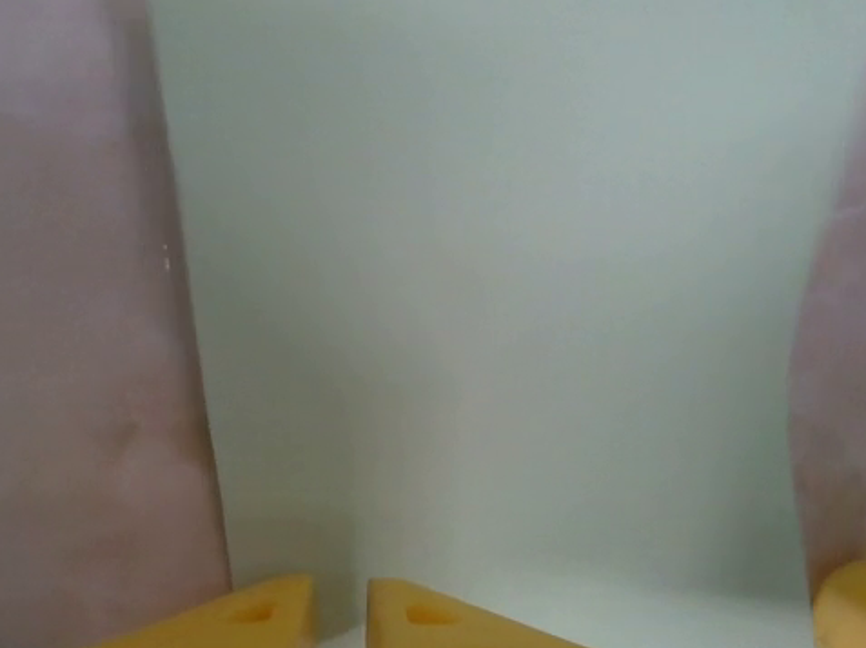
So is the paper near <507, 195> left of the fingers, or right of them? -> Right.
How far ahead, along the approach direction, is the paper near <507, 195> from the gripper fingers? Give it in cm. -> Approx. 2.7 cm.
